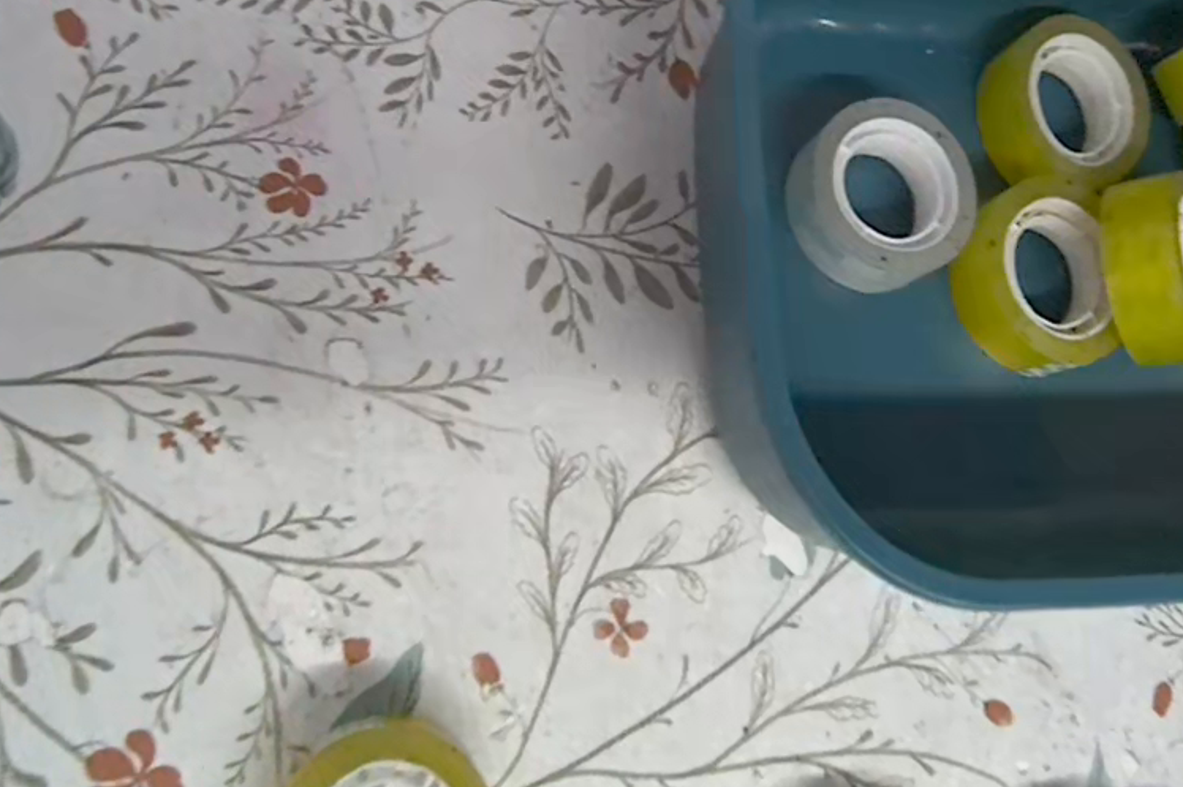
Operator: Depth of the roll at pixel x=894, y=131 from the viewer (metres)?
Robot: 0.290 m.
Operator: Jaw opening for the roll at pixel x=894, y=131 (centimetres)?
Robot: 5.0 cm.
